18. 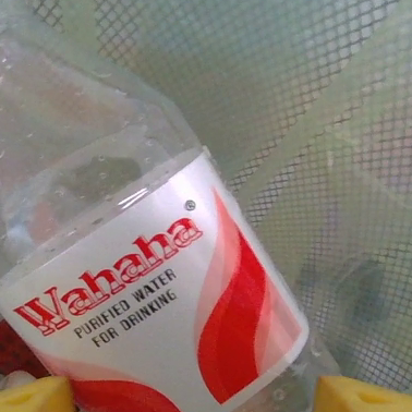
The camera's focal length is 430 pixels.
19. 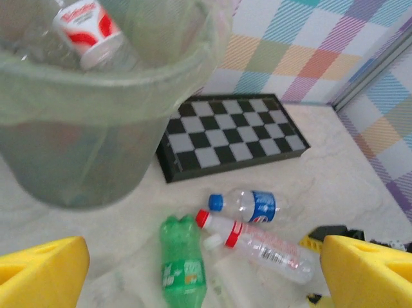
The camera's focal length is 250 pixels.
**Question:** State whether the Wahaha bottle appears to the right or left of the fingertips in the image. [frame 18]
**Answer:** left

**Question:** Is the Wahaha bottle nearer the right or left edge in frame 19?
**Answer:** right

